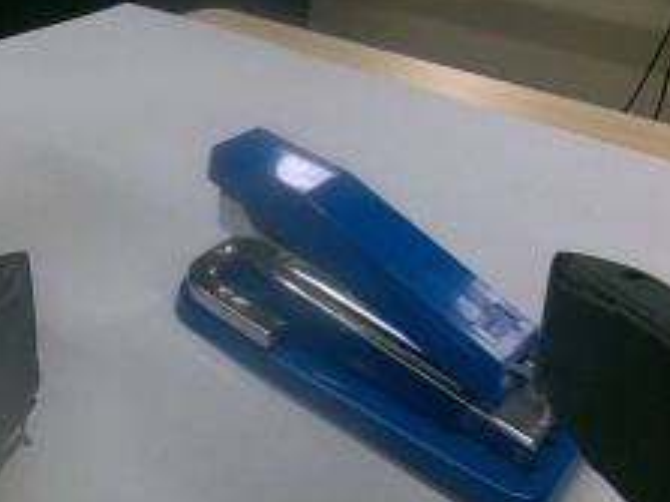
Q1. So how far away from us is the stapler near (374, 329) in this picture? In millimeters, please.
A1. 196

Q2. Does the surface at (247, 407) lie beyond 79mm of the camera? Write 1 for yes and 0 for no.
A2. 1

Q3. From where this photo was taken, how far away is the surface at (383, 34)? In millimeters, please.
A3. 1577

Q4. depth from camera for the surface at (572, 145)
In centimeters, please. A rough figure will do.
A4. 35

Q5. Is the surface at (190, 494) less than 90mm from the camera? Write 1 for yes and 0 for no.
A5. 0

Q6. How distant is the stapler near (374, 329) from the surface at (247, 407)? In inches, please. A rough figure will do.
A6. 2

